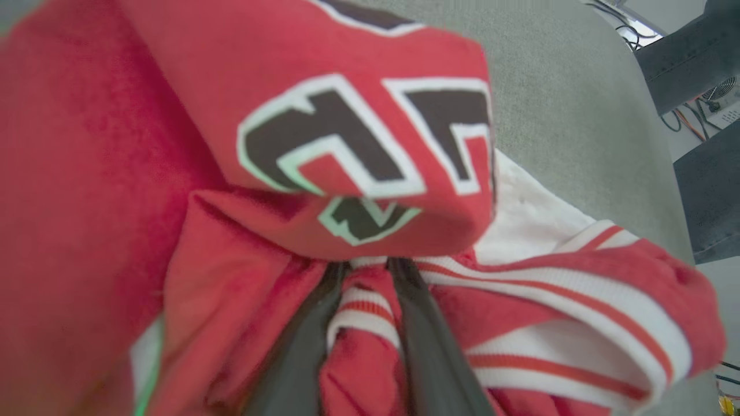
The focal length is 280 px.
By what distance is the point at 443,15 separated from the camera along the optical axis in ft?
0.46
